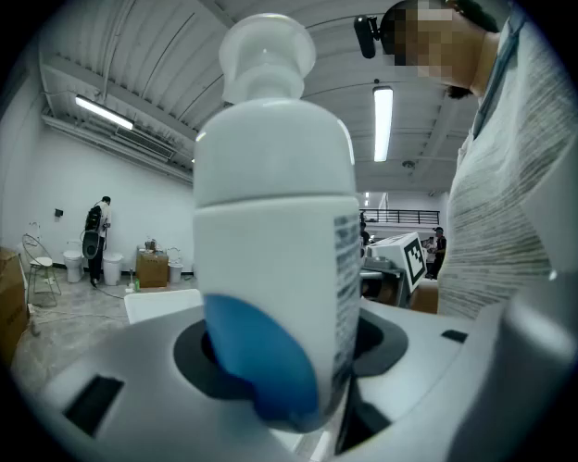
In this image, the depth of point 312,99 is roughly 1.29 metres.
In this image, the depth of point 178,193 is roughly 3.03 metres.
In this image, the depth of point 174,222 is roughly 2.99 metres.
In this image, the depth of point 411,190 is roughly 2.89 metres.
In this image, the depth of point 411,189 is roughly 2.85 metres.
